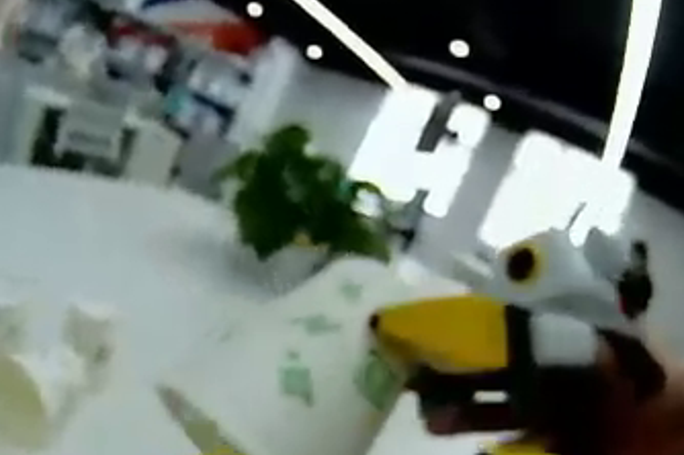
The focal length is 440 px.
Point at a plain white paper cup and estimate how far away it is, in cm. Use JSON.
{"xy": [295, 388], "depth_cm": 11.2}
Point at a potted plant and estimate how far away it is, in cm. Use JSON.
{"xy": [295, 199], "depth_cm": 76.3}
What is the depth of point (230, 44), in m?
5.388
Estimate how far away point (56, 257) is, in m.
0.543
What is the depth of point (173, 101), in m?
3.480
